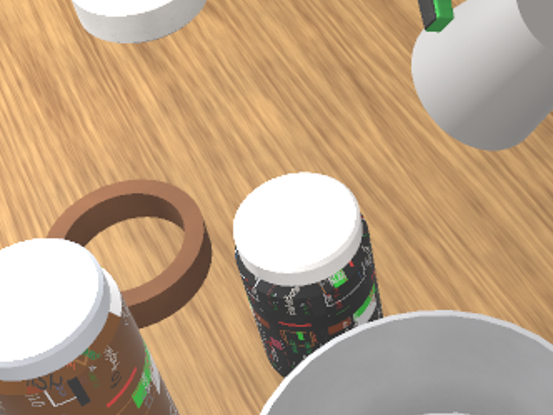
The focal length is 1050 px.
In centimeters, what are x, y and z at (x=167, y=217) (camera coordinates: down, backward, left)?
(0.6, -69.4, 7.0)

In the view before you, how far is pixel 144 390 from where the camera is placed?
526mm

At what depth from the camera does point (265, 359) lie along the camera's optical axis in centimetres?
61.7

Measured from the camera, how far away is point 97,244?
0.695 metres

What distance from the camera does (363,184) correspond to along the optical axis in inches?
27.10

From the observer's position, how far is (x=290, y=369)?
0.584 metres

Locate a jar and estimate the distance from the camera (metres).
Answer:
[305, 265], 0.512 metres

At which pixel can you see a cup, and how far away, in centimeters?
(513, 52), 45.1 centimeters

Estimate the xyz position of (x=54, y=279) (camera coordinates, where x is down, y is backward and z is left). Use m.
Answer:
(0.032, -0.488, 0.098)

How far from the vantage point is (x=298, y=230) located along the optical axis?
52.6cm

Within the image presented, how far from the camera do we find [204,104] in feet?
2.500

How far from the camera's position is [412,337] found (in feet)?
1.694
